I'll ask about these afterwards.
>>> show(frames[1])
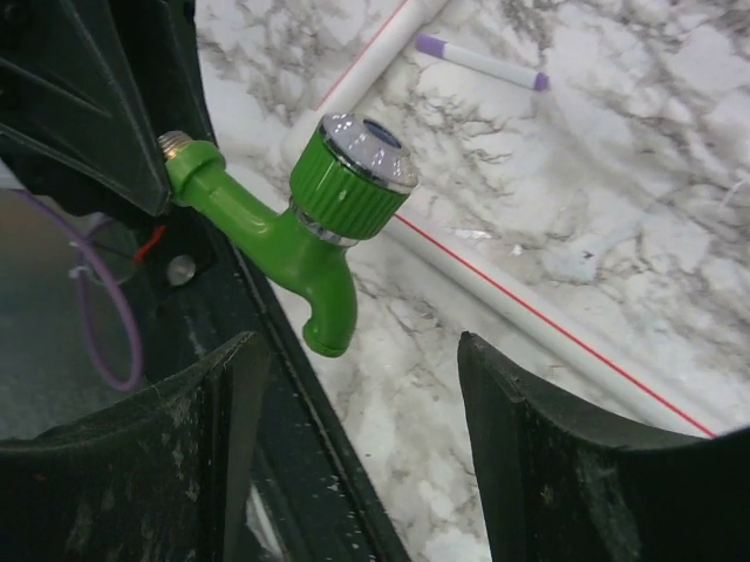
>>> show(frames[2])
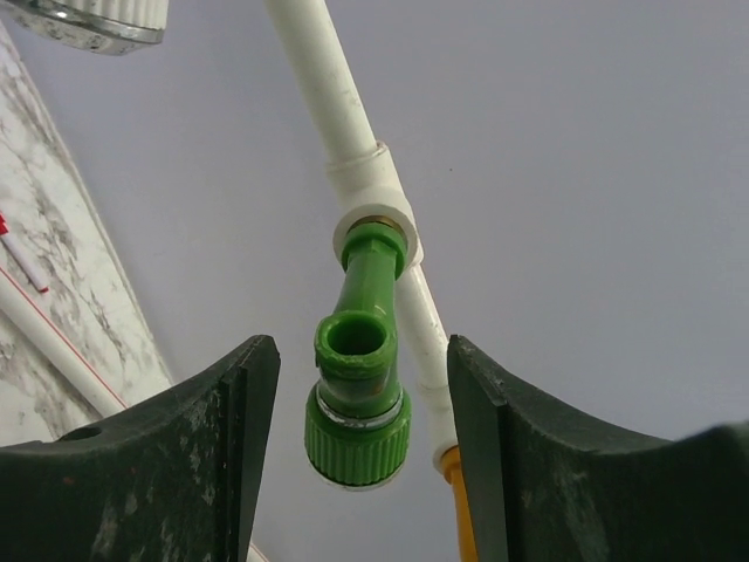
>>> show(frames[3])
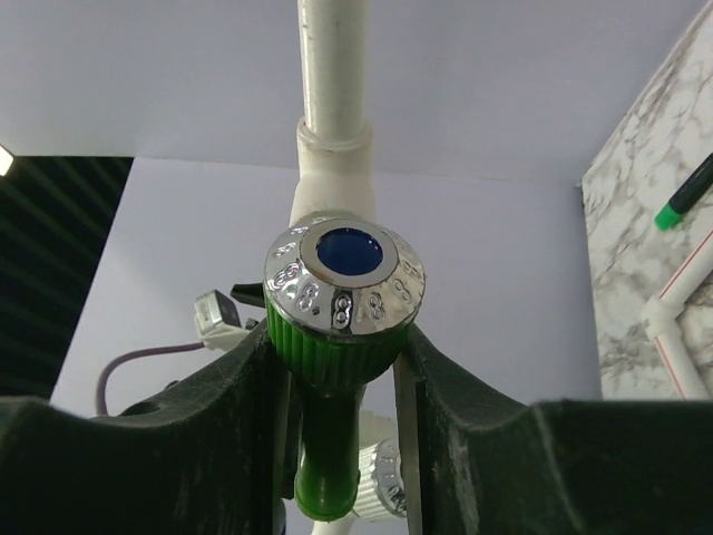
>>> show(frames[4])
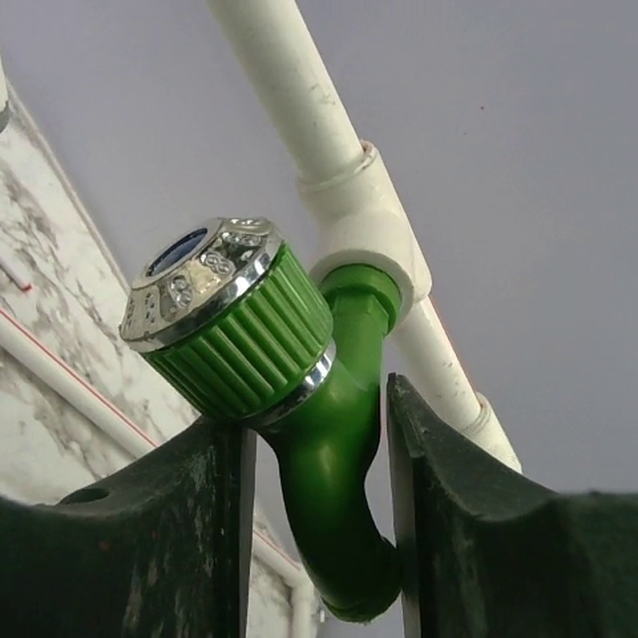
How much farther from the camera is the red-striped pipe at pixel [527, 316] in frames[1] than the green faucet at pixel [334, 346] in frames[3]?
196 millimeters
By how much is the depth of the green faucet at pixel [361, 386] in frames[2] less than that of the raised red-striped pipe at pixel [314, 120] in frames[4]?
58 millimeters
